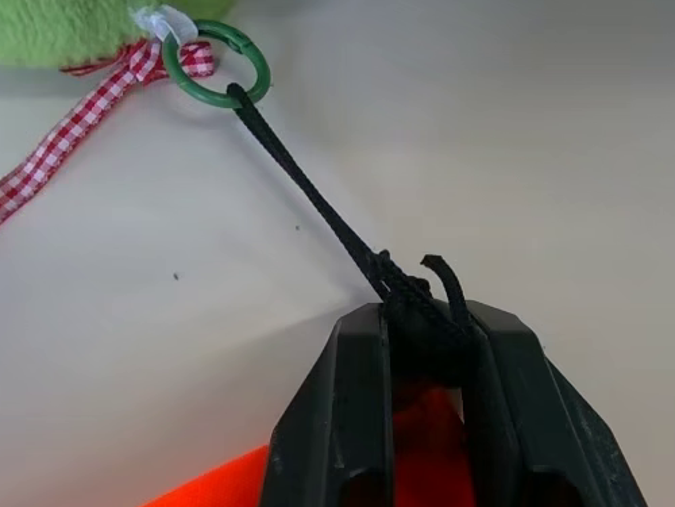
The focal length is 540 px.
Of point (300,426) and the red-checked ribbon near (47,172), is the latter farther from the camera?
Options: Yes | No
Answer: Yes
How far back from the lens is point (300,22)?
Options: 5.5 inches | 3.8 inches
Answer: 5.5 inches
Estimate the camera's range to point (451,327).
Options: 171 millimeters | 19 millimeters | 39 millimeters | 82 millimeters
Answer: 82 millimeters
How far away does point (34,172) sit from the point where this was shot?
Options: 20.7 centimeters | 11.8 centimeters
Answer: 11.8 centimeters
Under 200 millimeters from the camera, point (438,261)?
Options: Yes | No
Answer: Yes
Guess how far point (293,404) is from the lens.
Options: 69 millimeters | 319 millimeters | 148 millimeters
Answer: 69 millimeters
